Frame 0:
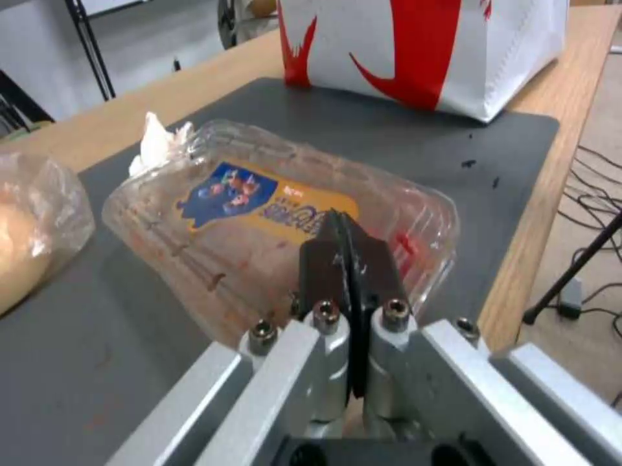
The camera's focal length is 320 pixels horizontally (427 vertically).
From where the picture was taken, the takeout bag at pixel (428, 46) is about 262 mm away.
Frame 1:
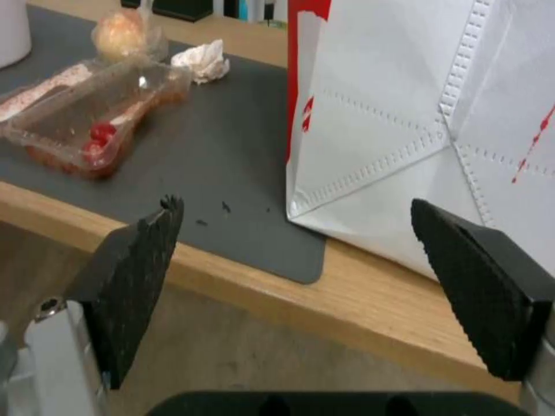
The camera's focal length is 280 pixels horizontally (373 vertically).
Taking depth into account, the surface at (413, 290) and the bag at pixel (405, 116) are 113 mm apart.
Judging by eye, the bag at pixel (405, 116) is 193 mm from the camera.
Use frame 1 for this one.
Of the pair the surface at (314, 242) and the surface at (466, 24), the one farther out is the surface at (314, 242).
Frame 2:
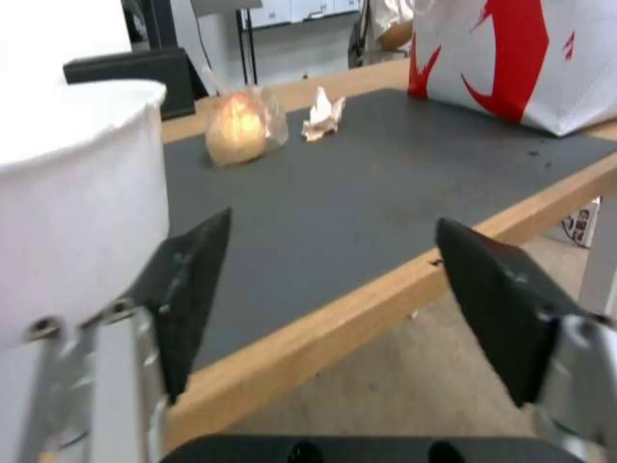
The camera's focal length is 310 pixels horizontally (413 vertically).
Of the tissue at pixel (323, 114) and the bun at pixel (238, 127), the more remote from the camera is the tissue.
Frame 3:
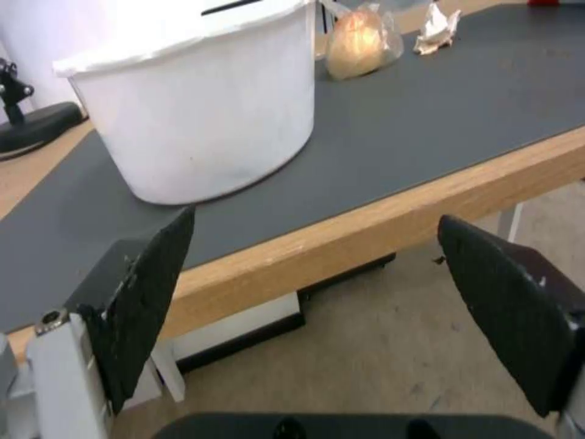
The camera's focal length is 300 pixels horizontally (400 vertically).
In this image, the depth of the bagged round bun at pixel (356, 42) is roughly 384 mm.
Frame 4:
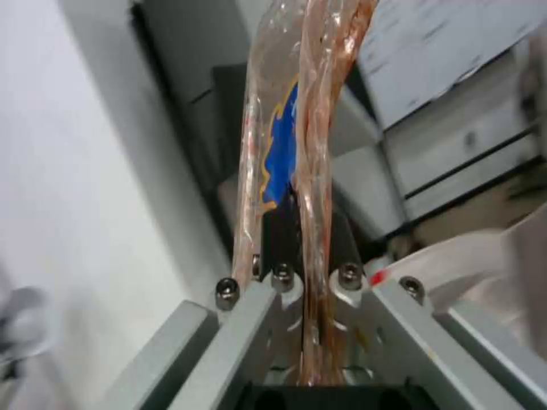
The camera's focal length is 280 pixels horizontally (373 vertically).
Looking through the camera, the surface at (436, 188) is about 2715 mm away.
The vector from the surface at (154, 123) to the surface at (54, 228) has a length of 336 mm.
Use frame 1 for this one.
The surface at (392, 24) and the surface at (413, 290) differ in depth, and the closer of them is the surface at (392, 24).
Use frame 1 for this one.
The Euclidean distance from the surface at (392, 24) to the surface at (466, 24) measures 41 mm.
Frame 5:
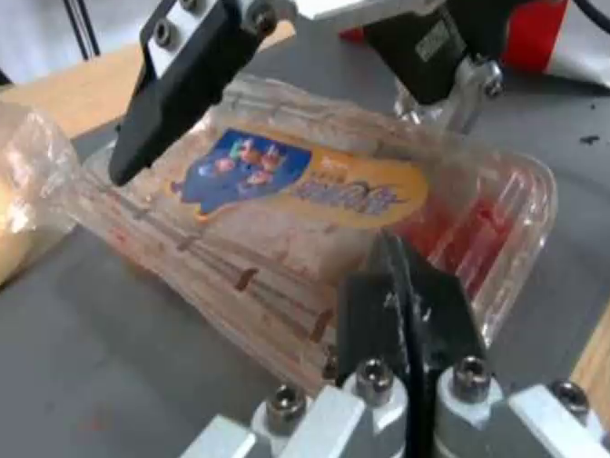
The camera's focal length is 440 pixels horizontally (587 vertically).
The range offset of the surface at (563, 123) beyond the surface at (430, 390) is 157 mm.
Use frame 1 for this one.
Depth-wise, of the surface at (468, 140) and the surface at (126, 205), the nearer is the surface at (468, 140).
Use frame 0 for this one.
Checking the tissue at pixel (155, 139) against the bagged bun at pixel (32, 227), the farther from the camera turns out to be the tissue.
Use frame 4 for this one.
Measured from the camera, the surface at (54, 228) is 735 mm away.
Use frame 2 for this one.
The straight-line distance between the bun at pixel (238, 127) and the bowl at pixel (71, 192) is 228 mm.
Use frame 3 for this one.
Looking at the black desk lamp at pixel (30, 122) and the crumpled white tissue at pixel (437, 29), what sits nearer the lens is the crumpled white tissue.
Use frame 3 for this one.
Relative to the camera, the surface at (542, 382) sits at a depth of 76 mm.
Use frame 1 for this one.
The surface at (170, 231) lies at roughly 113 mm from the camera.
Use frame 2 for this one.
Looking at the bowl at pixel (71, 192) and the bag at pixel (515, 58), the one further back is the bag.
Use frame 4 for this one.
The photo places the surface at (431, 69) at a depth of 2426 mm.
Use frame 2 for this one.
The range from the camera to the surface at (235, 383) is 176 mm.
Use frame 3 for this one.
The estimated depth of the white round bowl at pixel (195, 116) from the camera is 199 mm.
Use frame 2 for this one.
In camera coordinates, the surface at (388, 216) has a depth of 275 mm.
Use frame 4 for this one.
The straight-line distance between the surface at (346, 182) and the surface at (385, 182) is 374 mm.
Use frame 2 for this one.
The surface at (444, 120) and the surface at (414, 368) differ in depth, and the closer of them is the surface at (444, 120).
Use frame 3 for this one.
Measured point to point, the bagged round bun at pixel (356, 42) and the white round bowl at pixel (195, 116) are 267 mm apart.
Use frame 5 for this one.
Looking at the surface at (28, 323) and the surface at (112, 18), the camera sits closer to the surface at (28, 323).
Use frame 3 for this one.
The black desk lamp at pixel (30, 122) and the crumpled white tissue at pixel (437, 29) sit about 688 mm from each other.
